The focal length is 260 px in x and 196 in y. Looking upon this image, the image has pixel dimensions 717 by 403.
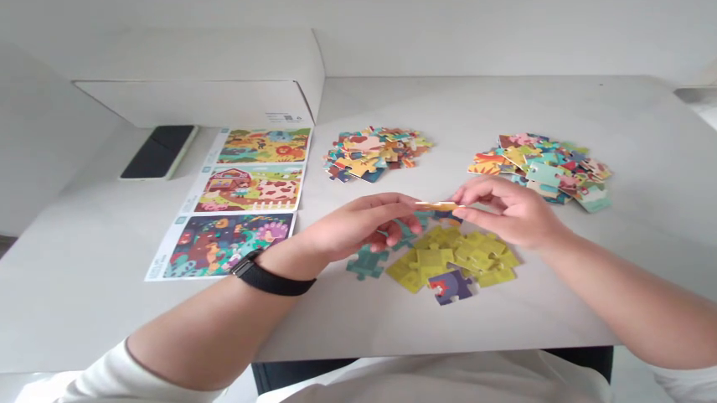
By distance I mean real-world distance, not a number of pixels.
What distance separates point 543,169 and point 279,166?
17.90 inches

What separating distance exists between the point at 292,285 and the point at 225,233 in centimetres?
18.6

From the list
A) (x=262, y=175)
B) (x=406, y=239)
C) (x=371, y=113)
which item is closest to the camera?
(x=406, y=239)

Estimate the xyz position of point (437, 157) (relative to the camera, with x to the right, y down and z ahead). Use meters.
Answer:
(0.148, -0.109, 0.463)

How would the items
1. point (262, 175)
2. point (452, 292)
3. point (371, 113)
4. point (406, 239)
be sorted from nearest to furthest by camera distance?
point (452, 292) → point (406, 239) → point (262, 175) → point (371, 113)

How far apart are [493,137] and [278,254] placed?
0.45m

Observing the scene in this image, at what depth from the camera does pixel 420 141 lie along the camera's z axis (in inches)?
19.08

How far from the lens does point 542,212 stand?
0.831ft

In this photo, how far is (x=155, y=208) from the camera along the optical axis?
51.2cm

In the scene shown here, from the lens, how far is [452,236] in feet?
1.23

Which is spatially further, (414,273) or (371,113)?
(371,113)

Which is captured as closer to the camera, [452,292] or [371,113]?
[452,292]

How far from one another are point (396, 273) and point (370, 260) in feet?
0.14

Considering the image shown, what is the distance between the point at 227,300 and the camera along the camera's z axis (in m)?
0.28

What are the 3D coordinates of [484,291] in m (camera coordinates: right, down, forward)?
(0.166, 0.155, 0.329)

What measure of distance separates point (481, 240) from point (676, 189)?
1.223 feet

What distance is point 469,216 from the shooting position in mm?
282

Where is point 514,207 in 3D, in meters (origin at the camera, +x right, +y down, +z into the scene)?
(0.171, 0.009, 0.265)

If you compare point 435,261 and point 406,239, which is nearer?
point 435,261

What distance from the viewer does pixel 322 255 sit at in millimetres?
294

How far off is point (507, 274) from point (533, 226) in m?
0.13

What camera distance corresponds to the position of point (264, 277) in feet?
0.94

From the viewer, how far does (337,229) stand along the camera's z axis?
11.12 inches
